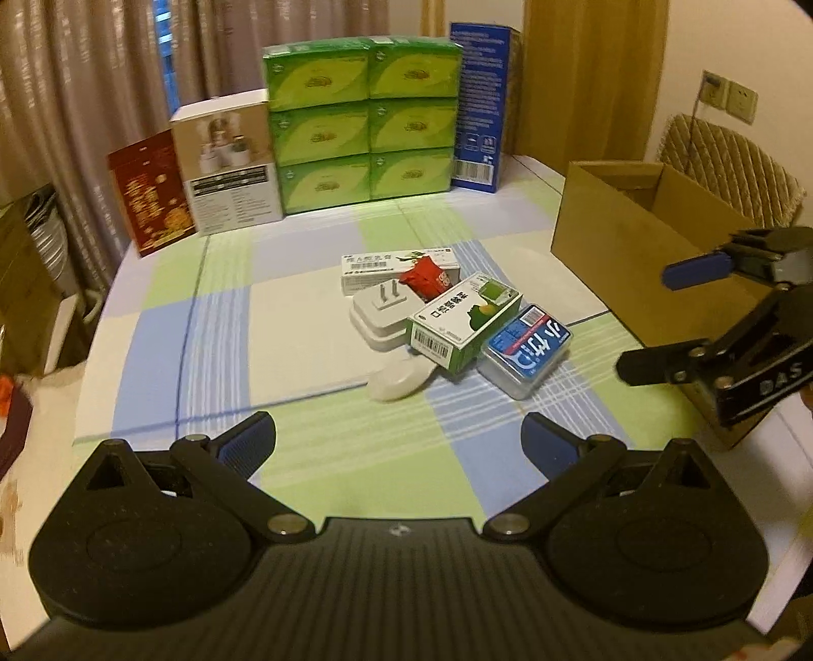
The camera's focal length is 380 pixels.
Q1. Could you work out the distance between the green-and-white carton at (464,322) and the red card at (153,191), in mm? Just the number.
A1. 429

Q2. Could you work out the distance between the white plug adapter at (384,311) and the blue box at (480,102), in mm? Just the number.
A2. 373

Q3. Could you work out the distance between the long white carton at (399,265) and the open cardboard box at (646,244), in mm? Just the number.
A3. 253

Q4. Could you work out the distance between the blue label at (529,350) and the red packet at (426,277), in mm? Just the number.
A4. 122

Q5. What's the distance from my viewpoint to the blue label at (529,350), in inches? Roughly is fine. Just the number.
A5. 12

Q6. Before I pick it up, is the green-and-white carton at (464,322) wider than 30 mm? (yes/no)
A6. Yes.

